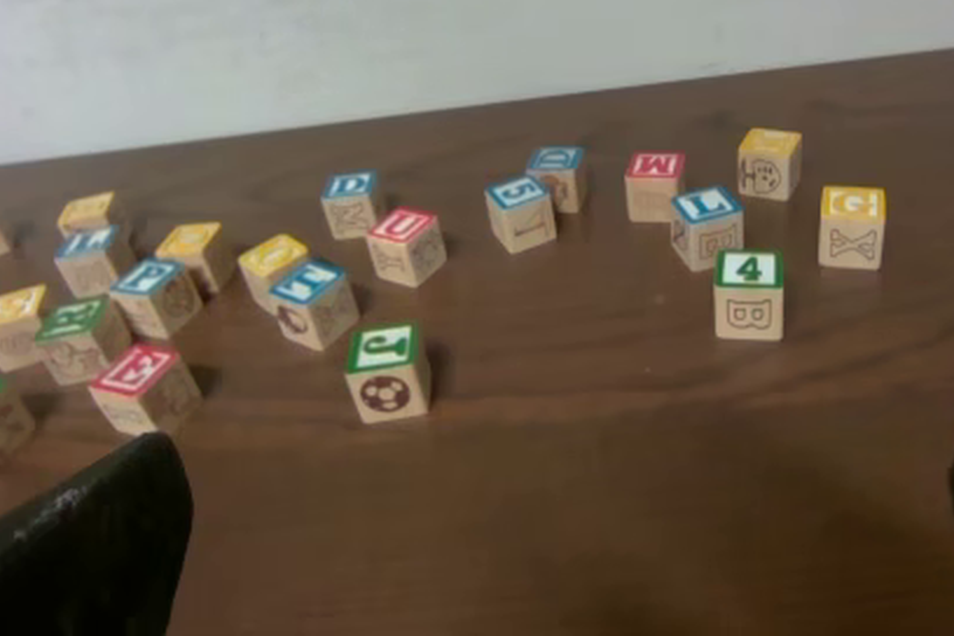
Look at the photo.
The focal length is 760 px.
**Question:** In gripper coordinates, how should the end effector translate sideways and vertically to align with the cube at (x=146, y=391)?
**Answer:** 17.9cm left and 13.8cm down

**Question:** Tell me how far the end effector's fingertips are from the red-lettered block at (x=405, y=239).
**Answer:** roughly 32.2cm

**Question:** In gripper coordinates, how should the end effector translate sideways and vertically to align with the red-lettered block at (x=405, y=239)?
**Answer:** 8.0cm left and 11.2cm down

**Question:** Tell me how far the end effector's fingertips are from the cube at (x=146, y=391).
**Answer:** roughly 29.8cm

